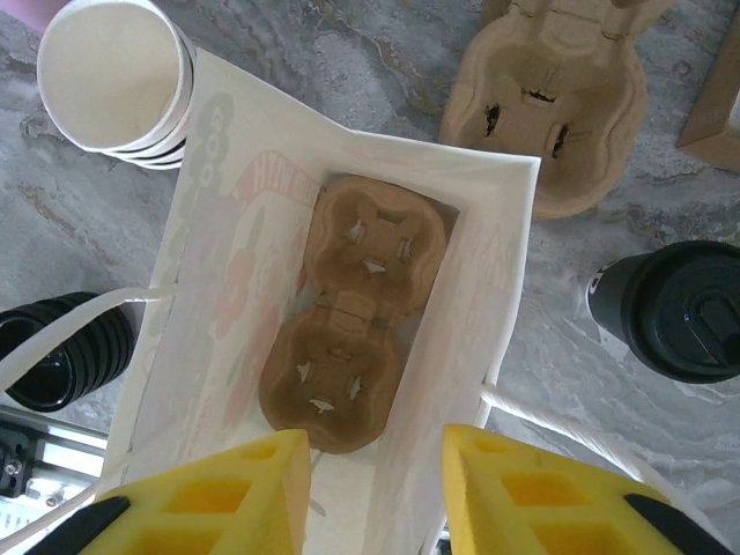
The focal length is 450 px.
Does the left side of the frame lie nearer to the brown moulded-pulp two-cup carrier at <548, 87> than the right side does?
No.

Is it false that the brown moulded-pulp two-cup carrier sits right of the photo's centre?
No.

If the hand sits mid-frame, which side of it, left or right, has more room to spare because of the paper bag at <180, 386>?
Right.

